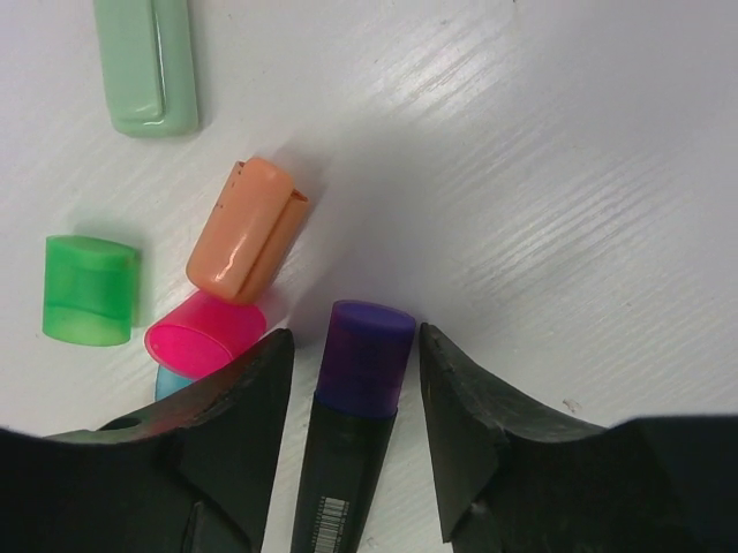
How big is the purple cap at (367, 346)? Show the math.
True size ≈ 3.4 cm
Opposite edges: (354, 414), (376, 305)
Size in pixels = √((376 - 354)² + (414 - 305)²) = 111 px
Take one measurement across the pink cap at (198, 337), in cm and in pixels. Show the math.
True size ≈ 2.7 cm
Opposite edges: (163, 364), (242, 305)
Size in pixels = √((242 - 163)² + (364 - 305)²) = 99 px
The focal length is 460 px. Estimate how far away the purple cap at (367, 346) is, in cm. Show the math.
Depth = focal length · true size / size in pixels = 460 · 3.4 / 111 = 14.1 cm
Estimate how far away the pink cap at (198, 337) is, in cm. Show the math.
Depth = focal length · true size / size in pixels = 460 · 2.7 / 99 = 12.5 cm
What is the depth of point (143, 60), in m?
0.116
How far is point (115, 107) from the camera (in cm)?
11.9
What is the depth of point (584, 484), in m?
0.042
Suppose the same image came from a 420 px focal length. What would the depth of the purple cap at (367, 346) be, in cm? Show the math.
Depth = focal length · true size / size in pixels = 420 · 3.4 / 111 = 12.9 cm
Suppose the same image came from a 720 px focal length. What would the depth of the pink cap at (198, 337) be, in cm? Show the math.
Depth = focal length · true size / size in pixels = 720 · 2.7 / 99 = 19.6 cm
